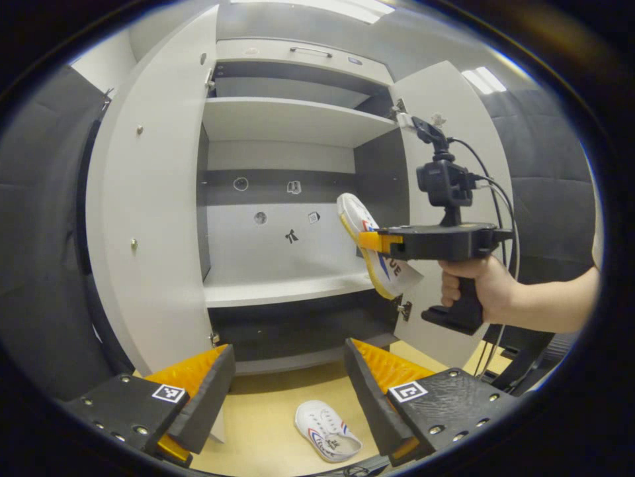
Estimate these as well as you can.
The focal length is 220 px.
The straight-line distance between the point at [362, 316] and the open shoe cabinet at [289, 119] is 71.8 centimeters.
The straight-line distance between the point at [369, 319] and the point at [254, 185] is 61.2 centimeters.
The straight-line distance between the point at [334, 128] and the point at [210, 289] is 60.1 centimeters.
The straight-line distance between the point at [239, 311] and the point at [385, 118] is 83.0 centimeters.
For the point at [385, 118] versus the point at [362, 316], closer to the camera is the point at [385, 118].
